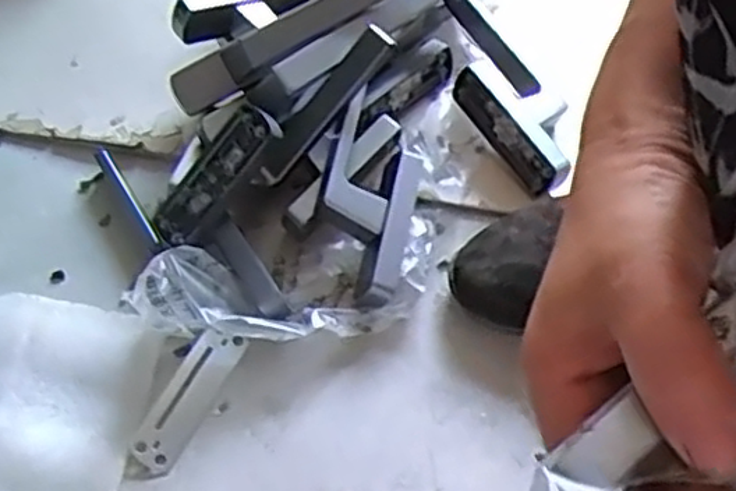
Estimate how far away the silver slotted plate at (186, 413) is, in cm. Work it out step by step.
Endpoints: (228, 335), (133, 478)
Physical size ≈ 10.0 cm
Size in the image = sqrt((228 - 133)^2 + (478 - 335)^2) = 172 px
Focal length ≈ 850 px
Distance from the camera = focal length * physical size / size in the image = 850 * 10.0 / 172 = 49.4 cm
